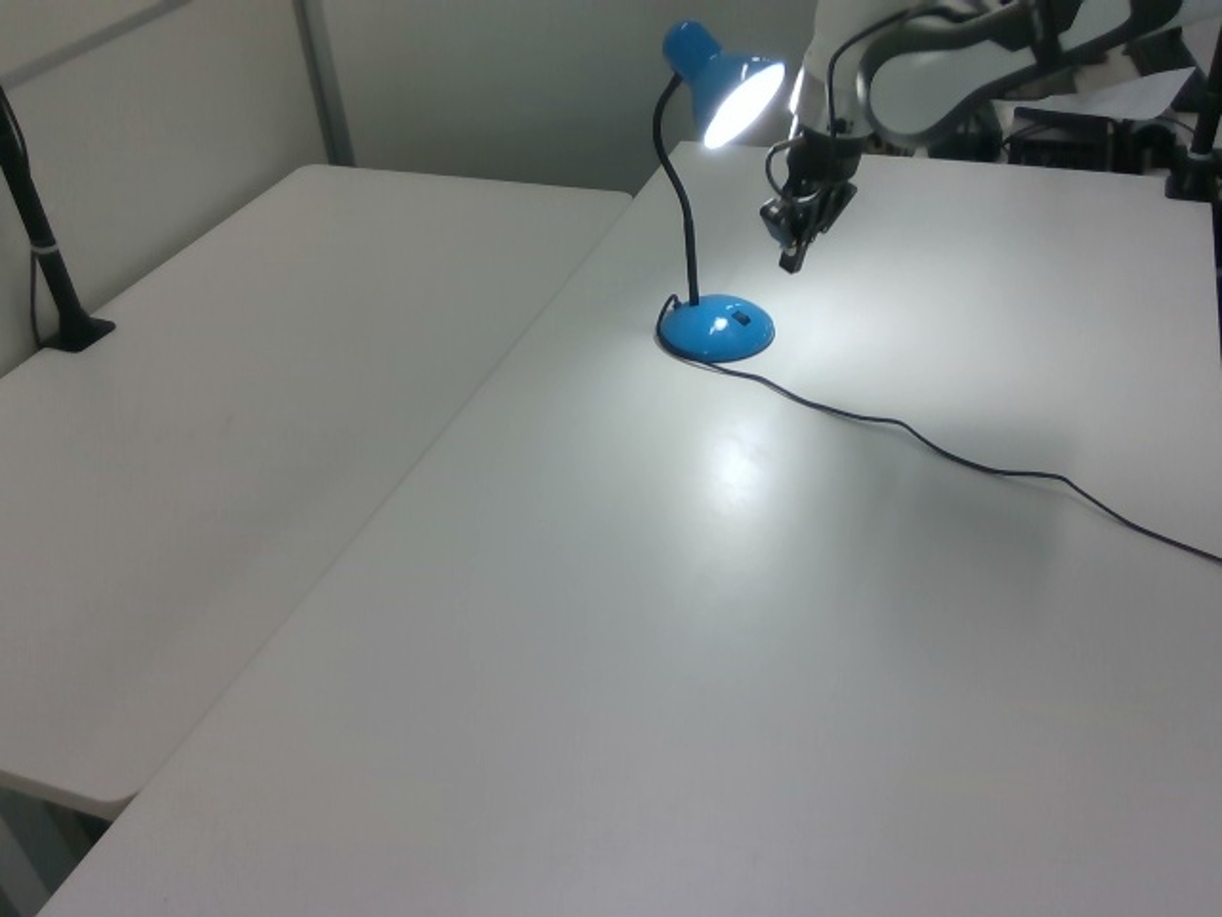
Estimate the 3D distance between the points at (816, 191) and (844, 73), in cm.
14.5
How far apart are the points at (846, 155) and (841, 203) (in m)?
0.10
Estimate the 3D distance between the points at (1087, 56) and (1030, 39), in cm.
4.6
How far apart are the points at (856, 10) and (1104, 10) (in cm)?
22.5
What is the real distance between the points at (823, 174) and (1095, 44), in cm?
30.6
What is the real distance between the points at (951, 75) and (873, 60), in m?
0.07
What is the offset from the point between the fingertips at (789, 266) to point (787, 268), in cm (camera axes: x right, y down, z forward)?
-0.4, 0.5, -1.5
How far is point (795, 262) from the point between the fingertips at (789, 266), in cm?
2.0
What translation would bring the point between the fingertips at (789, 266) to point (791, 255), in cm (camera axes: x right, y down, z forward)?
-0.2, -0.8, -2.8
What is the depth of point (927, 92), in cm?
95.9
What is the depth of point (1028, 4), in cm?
90.9
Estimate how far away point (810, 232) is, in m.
1.24
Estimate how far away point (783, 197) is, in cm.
118.7
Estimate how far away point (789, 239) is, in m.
1.22
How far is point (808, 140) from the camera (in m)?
1.15
